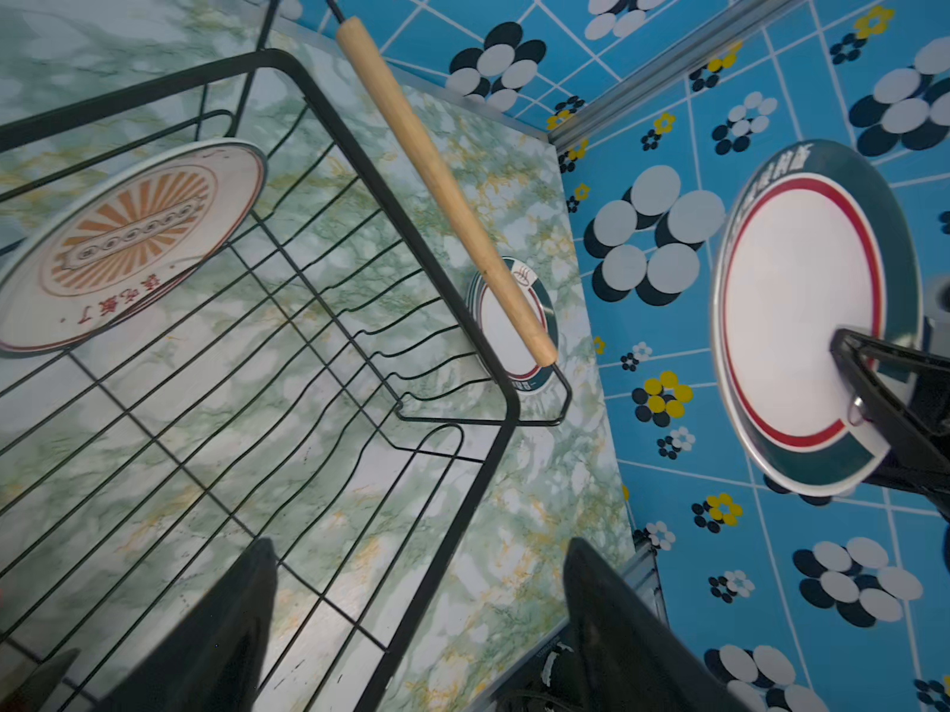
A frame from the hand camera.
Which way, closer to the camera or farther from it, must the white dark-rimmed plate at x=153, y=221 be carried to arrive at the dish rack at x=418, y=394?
Farther
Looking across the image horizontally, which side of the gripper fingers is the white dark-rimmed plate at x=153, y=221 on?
Left
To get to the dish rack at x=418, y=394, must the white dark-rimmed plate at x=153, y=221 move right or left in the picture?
Right
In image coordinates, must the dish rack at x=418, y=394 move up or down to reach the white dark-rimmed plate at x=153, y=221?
Up
